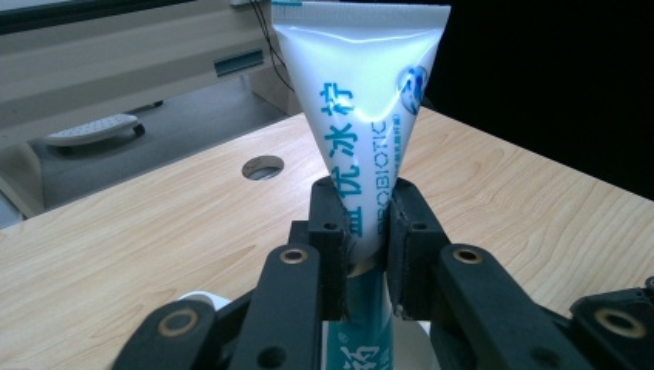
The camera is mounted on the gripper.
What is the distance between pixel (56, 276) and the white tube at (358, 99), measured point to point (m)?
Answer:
Roughly 0.330 meters.
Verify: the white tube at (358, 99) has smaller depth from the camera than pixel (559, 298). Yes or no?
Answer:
yes
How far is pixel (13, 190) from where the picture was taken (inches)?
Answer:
Somewhere near 43.1 inches.
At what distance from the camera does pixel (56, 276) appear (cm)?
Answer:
Roughly 28.5 centimeters.
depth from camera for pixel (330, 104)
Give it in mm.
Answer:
Depth: 82 millimeters.
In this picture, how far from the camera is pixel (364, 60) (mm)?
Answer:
79 millimeters from the camera.
